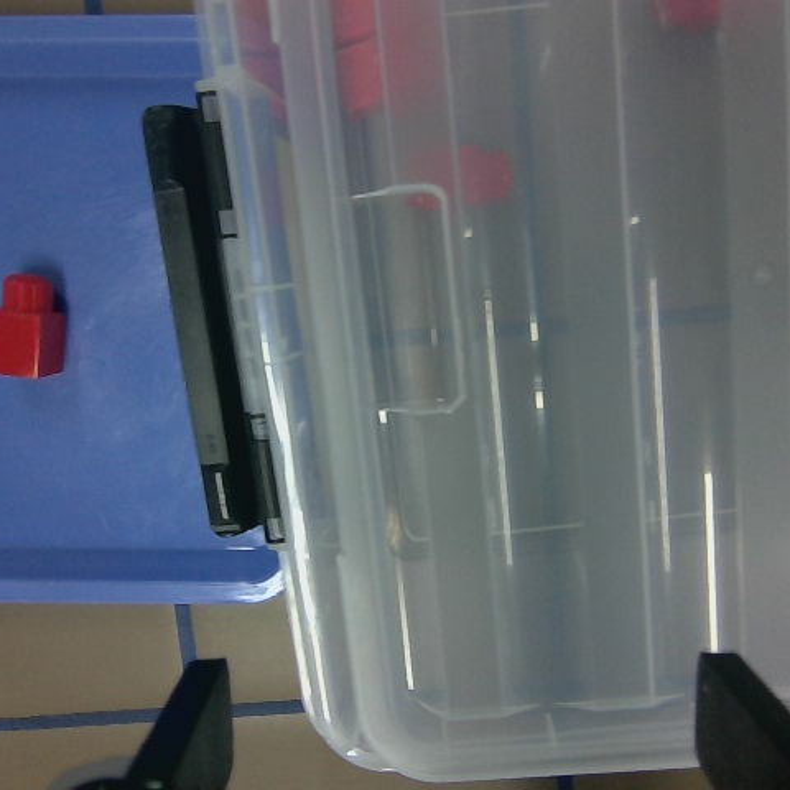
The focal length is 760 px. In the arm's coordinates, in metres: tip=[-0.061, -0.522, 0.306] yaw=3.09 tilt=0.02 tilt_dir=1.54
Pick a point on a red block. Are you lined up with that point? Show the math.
Red block: pixel (23, 328)
Spot straight below the gripper: (423, 425)
Error right in the picture ≈ -0.225 m
Error up in the picture ≈ 0.065 m
Picture right, in the arm's axes = (cos(yaw), sin(yaw)) = (cos(3.09), sin(3.09)) = (-0.999, 0.052)
Picture up, in the arm's axes = (-sin(yaw), cos(yaw)) = (-0.052, -0.999)
Move = error right × picture right + error up × picture up = -0.225 × (-0.999, 0.052) + 0.065 × (-0.052, -0.999) = (0.221, -0.077) m
New position = tip + move = (-0.061, -0.522) + (0.221, -0.077) = (0.160, -0.599) m
Length of the move = √(0.221² + (-0.077)²) = 0.234 m
Lined up (within 0.02 m)? 0.234 ≥ 0.02, so no
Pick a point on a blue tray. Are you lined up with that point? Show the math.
Blue tray: pixel (50, 489)
Spot straight below the gripper: (423, 425)
Error right in the picture ≈ -0.232 m
Error up in the picture ≈ -0.037 m
Picture right, in the arm's axes = (cos(yaw), sin(yaw)) = (cos(3.09), sin(3.09)) = (-0.999, 0.052)
Picture up, in the arm's axes = (-sin(yaw), cos(yaw)) = (-0.052, -0.999)
Move = error right × picture right + error up × picture up = -0.232 × (-0.999, 0.052) + (-0.037) × (-0.052, -0.999) = (0.234, 0.025) m
New position = tip + move = (-0.061, -0.522) + (0.234, 0.025) = (0.173, -0.497) m
Length of the move = √(0.234² + 0.025²) = 0.235 m
Lined up (within 0.02 m)? 0.235 ≥ 0.02, so no
